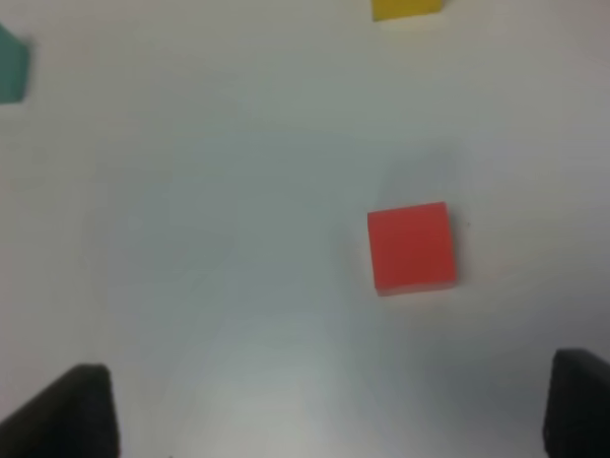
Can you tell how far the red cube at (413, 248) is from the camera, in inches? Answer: It's 12.1in away.
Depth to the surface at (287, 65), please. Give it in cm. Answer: Depth: 38.2cm.
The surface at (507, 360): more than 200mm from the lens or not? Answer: Yep.
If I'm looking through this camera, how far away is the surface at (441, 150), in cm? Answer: Maybe 35.5cm.
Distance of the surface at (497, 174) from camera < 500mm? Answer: Yep.
